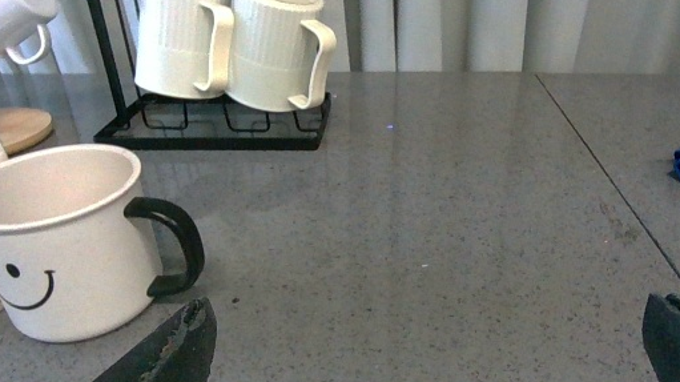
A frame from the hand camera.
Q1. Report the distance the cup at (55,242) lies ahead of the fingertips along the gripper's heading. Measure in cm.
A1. 14.1

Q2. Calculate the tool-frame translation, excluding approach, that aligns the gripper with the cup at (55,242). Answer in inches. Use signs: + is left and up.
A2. +6.6, -3.4

